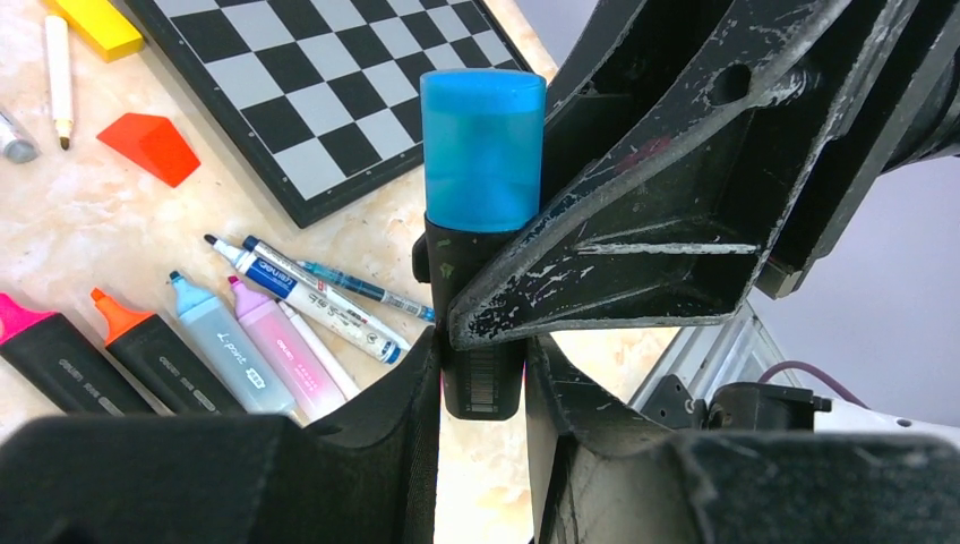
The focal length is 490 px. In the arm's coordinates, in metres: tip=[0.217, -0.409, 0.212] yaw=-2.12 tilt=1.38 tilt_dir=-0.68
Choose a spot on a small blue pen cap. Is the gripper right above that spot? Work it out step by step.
Small blue pen cap: at (485, 104)
Spot straight below the gripper: (309, 426)
Error right in the picture ~ -0.040 m, ignoring height (the point only appears right of the landing spot because of the viewpoint)
Error up in the picture ~ 0.021 m
Picture right, in the arm's axes = (cos(yaw), sin(yaw)) = (cos(-2.12), sin(-2.12)) = (-0.522, -0.853)
Picture up, in the arm's axes = (-sin(yaw), cos(yaw)) = (0.853, -0.522)
Move = error right * picture right + error up * picture up = -0.040 * (-0.522, -0.853) + 0.021 * (0.853, -0.522) = (0.039, 0.023) m
Target = tip + move = (0.217, -0.409) + (0.039, 0.023) = (0.256, -0.386) m
Length of the move = sqrt(0.039**2 + 0.023**2) = 0.045 m
Lined up (within 0.02 m)? 0.045 >= 0.02, so no
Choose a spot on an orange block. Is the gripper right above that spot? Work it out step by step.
Orange block: at (145, 138)
Spot straight below the gripper: (309, 426)
Error right in the picture ~ -0.125 m
Error up in the picture ~ 0.143 m
Picture right, in the arm's axes = (cos(yaw), sin(yaw)) = (cos(-2.12), sin(-2.12)) = (-0.522, -0.853)
Picture up, in the arm's axes = (-sin(yaw), cos(yaw)) = (0.853, -0.522)
Move = error right * picture right + error up * picture up = -0.125 * (-0.522, -0.853) + 0.143 * (0.853, -0.522) = (0.187, 0.032) m
Target = tip + move = (0.217, -0.409) + (0.187, 0.032) = (0.404, -0.377) m
Length of the move = sqrt(0.187**2 + 0.032**2) = 0.190 m
Lined up (within 0.02 m)? 0.190 >= 0.02, so no
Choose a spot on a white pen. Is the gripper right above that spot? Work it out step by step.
White pen: at (58, 44)
Spot straight below the gripper: (309, 426)
Error right in the picture ~ -0.181 m
Error up in the picture ~ 0.195 m
Picture right, in the arm's axes = (cos(yaw), sin(yaw)) = (cos(-2.12), sin(-2.12)) = (-0.522, -0.853)
Picture up, in the arm's axes = (-sin(yaw), cos(yaw)) = (0.853, -0.522)
Move = error right * picture right + error up * picture up = -0.181 * (-0.522, -0.853) + 0.195 * (0.853, -0.522) = (0.261, 0.053) m
Target = tip + move = (0.217, -0.409) + (0.261, 0.053) = (0.478, -0.356) m
Length of the move = sqrt(0.261**2 + 0.053**2) = 0.266 m
Lined up (within 0.02 m)? 0.266 >= 0.02, so no
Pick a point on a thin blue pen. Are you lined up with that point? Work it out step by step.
Thin blue pen: at (325, 272)
Spot straight below the gripper: (309, 426)
Error right in the picture ~ -0.009 m, ignoring height (the point only appears right of the landing spot because of the viewpoint)
Error up in the picture ~ 0.097 m
Picture right, in the arm's axes = (cos(yaw), sin(yaw)) = (cos(-2.12), sin(-2.12)) = (-0.522, -0.853)
Picture up, in the arm's axes = (-sin(yaw), cos(yaw)) = (0.853, -0.522)
Move = error right * picture right + error up * picture up = -0.009 * (-0.522, -0.853) + 0.097 * (0.853, -0.522) = (0.087, -0.043) m
Target = tip + move = (0.217, -0.409) + (0.087, -0.043) = (0.304, -0.452) m
Length of the move = sqrt(0.087**2 + (-0.043)**2) = 0.097 m
Lined up (within 0.02 m)? 0.097 >= 0.02, so no
